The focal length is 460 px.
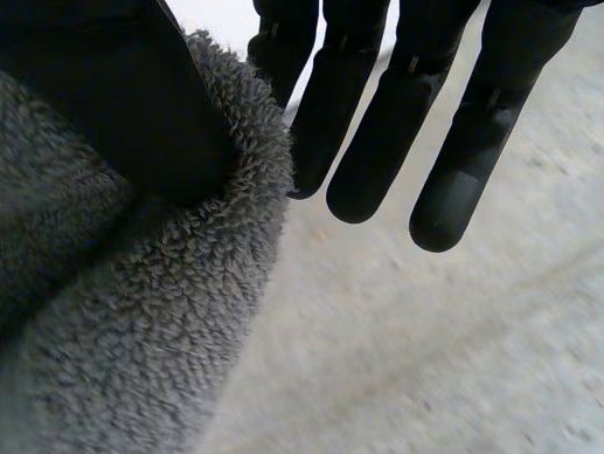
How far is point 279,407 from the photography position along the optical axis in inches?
26.78

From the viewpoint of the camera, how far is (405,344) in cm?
66.9

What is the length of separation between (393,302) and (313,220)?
0.21m

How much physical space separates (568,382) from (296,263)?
42.9 centimetres

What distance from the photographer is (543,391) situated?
0.58m

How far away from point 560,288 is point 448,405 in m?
0.23

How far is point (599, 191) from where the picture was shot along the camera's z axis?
0.69 m

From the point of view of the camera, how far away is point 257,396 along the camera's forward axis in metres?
0.70

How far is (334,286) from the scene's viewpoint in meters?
0.75

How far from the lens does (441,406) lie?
61.4 cm

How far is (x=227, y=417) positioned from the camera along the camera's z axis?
697mm

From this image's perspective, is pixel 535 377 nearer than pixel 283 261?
Yes

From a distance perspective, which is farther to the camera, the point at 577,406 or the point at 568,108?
the point at 568,108

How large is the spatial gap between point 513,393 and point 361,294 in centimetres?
25.0

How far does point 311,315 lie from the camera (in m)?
0.74

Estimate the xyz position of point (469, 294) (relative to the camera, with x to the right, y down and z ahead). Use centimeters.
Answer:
(24.5, 9.9, 67.6)

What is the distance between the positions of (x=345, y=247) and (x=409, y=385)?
0.805ft

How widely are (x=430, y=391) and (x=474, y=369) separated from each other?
0.220 feet

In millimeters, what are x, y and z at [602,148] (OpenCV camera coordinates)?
(465, -122, 718)

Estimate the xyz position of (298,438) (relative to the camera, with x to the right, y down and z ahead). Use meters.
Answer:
(-0.005, 0.302, 0.651)
